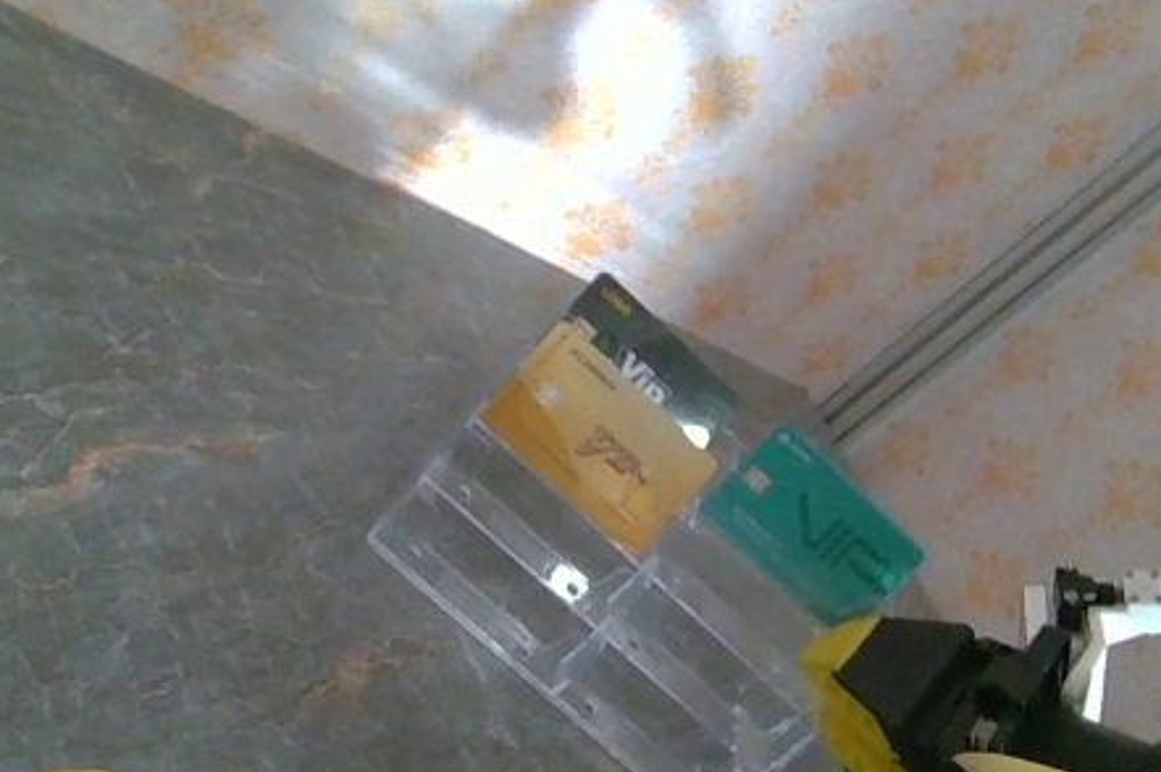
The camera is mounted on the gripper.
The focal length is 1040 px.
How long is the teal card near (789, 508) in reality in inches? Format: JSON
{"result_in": 3.5}
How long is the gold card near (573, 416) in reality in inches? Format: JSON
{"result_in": 3.5}
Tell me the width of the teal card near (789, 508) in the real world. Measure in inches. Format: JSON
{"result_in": 2.1}
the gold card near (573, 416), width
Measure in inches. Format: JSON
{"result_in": 2.1}
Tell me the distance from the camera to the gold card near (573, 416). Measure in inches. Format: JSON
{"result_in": 17.2}
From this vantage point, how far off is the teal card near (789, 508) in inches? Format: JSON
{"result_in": 17.9}
